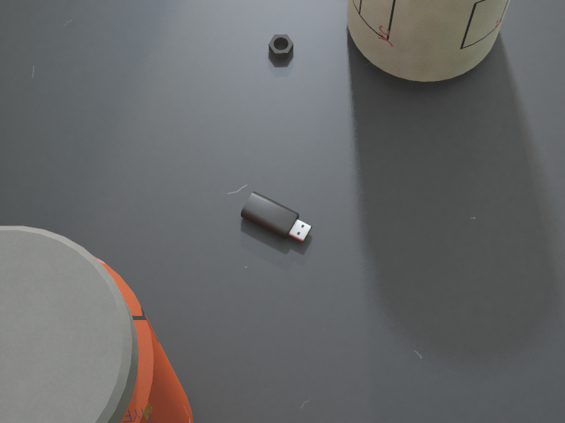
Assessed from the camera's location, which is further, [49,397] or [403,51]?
[403,51]

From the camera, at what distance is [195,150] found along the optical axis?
1.340 feet

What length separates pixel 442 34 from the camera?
37.9cm

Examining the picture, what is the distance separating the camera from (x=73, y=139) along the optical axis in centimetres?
41.1

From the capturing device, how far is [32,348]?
0.231m

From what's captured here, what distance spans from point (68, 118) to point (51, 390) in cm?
20.9

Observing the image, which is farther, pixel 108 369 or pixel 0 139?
pixel 0 139

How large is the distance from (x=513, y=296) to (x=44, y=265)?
21.1 cm

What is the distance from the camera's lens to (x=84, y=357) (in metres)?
0.230

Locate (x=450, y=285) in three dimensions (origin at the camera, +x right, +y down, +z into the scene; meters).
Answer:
(0.068, 0.030, 0.385)

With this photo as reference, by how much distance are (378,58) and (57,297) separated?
0.714 ft

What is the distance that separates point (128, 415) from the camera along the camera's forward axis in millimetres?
242

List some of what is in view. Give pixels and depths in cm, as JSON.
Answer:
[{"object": "nut", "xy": [280, 40], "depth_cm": 42.6}]

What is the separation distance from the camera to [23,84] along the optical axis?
16.57 inches

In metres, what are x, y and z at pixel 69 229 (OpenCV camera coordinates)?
(-0.088, 0.007, 0.395)

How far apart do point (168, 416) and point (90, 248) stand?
0.411 ft

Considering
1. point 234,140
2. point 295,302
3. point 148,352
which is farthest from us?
point 234,140

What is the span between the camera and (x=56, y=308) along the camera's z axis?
0.235 metres
